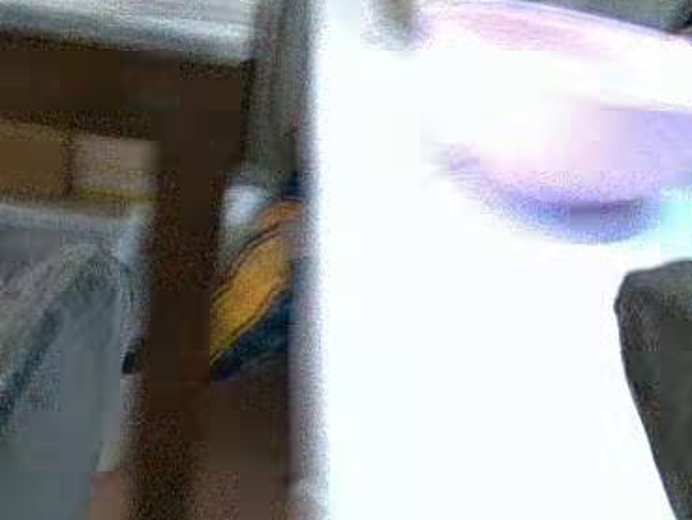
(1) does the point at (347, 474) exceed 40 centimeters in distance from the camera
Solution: No.
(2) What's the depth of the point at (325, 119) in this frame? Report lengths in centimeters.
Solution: About 38.3 centimeters.
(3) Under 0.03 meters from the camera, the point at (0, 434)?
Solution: No.
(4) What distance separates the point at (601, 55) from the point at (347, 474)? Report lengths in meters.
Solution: About 0.296 meters.
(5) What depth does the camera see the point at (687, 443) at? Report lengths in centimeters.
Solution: About 8.6 centimeters.
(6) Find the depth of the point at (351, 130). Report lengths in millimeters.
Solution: About 375 millimeters.
